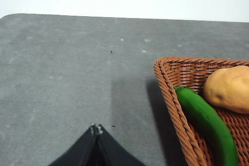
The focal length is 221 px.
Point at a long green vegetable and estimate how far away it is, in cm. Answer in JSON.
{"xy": [207, 126], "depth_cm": 26.1}
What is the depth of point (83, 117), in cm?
32.0
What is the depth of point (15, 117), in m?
0.317
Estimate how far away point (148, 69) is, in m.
0.452
